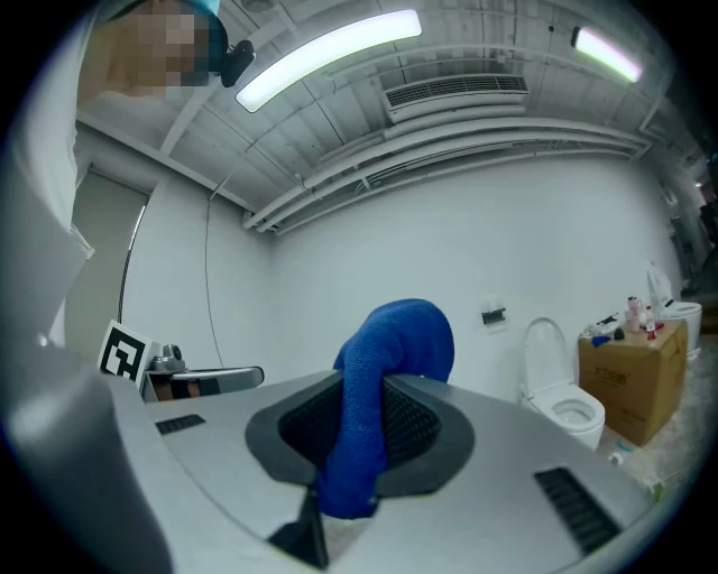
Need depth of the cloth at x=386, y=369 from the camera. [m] About 0.098 m.
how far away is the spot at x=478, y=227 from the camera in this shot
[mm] About 1244 mm.
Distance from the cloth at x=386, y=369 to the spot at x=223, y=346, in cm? About 179.8 cm.
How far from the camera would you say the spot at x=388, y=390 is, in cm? About 8.8 cm.
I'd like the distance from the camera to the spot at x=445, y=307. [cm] About 127.2 cm.
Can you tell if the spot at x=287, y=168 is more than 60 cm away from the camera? Yes.
